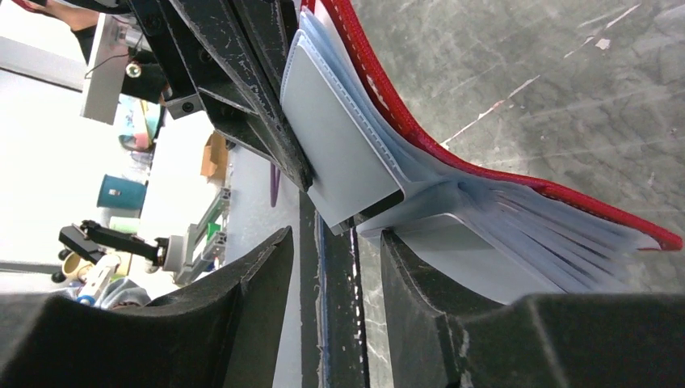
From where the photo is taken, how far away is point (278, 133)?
0.454 feet

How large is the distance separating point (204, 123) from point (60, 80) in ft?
3.575

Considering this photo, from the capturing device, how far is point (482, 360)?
41mm

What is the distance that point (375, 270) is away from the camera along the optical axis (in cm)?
33.5

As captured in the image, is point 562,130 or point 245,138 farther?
point 562,130

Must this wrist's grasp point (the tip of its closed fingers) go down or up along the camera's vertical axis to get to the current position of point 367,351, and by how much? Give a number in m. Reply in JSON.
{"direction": "down", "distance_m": 0.126}

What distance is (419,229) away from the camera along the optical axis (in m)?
0.134

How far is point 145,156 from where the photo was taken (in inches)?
111.56

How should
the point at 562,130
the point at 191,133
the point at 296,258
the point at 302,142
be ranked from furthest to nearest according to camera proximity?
the point at 191,133, the point at 296,258, the point at 562,130, the point at 302,142

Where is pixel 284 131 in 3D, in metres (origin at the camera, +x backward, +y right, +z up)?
(-0.139, -0.025, 0.024)

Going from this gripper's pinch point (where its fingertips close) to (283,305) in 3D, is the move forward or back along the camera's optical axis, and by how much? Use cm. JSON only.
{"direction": "back", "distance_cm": 2.6}

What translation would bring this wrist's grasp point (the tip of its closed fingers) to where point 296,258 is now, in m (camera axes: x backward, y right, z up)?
(-0.324, -0.064, -0.070)

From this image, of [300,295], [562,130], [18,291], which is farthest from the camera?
[18,291]

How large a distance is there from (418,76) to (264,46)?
0.764ft

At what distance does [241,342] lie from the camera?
75mm

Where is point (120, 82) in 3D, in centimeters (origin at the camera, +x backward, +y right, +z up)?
(-92.5, -60.8, 29.4)

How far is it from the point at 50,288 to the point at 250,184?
90.20 inches

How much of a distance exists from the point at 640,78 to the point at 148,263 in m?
1.162

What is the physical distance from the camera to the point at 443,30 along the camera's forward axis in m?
0.326

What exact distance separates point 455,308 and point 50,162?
125.13 inches

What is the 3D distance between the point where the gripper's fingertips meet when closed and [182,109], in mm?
110

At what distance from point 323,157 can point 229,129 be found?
0.075 m

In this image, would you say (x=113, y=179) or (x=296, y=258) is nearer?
(x=296, y=258)

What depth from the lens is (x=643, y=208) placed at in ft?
0.557

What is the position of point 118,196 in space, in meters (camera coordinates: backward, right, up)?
(-2.443, -1.620, -0.026)

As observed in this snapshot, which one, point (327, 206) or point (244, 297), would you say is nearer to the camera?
point (244, 297)

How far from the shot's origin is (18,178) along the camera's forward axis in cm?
230.4
